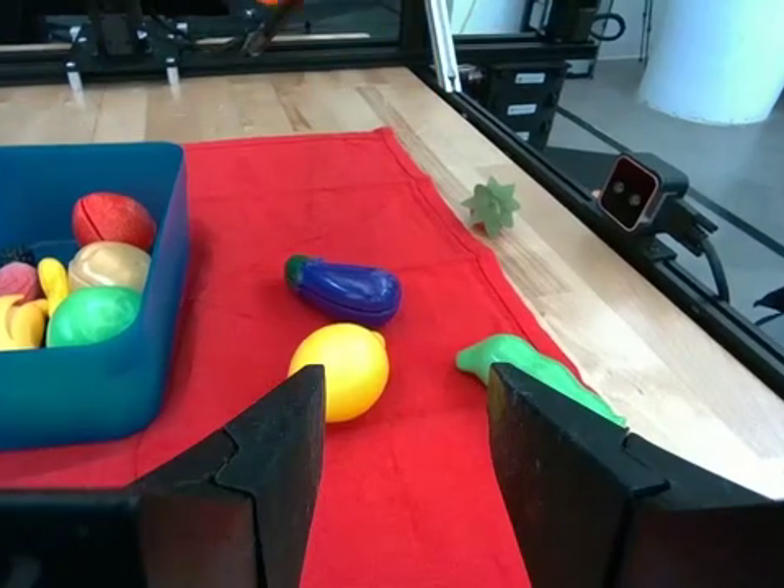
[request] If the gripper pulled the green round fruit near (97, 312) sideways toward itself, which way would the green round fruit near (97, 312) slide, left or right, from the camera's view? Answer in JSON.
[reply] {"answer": "right"}
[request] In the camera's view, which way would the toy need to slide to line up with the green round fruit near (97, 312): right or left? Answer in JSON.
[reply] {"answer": "left"}
